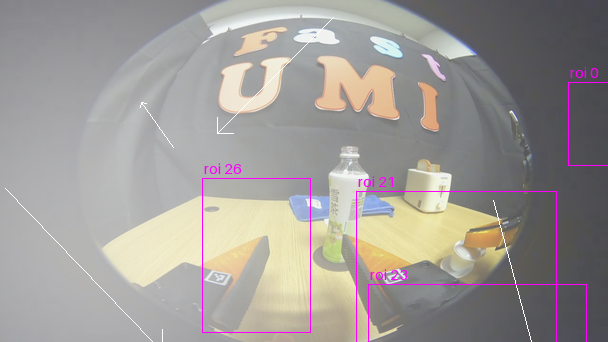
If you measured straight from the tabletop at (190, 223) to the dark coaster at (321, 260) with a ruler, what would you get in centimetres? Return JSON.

{"estimate_cm": 31.9}

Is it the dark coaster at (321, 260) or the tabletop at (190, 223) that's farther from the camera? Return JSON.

{"estimate": "tabletop"}

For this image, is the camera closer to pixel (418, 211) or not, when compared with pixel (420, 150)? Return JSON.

{"estimate": true}

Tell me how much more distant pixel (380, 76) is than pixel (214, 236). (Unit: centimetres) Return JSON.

{"estimate_cm": 20.3}

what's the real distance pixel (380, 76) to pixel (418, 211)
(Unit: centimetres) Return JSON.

{"estimate_cm": 62.0}

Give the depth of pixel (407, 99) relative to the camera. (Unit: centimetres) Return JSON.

{"estimate_cm": 46.8}

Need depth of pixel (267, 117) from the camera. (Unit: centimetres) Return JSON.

{"estimate_cm": 47.1}

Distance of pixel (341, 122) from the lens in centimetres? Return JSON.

{"estimate_cm": 48.6}

